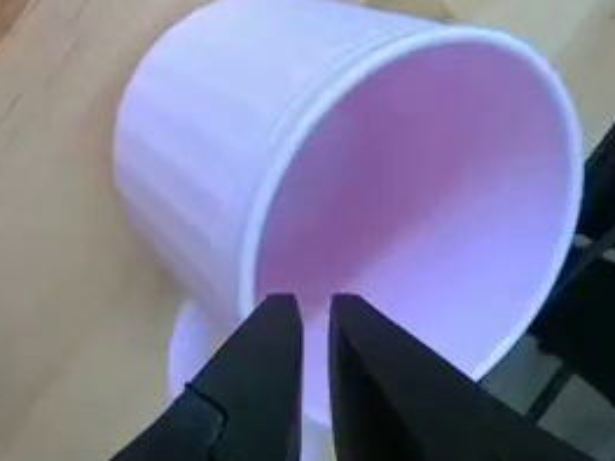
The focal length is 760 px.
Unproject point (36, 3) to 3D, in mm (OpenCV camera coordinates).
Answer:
(-68, -57, 183)

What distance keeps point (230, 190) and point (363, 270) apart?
0.296 feet

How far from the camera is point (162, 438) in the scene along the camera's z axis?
6.5 centimetres

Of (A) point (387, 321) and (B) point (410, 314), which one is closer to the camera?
(A) point (387, 321)

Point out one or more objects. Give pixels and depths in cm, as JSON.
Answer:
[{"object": "lavender cup", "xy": [365, 197], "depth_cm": 22.5}]

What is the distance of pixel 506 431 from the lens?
0.224ft

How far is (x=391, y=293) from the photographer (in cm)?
21.0

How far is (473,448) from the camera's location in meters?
0.065

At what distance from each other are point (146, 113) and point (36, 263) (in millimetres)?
59

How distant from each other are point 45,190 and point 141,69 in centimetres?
4.3

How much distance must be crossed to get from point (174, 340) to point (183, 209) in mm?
96

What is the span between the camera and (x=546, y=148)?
0.171 m

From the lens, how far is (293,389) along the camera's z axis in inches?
3.05

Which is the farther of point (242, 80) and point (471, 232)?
point (471, 232)

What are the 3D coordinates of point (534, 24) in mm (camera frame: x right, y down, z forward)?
(81, -75, 277)

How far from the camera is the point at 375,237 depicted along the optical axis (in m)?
0.223

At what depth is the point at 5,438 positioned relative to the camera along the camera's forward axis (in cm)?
22.4

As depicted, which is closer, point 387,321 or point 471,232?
point 387,321
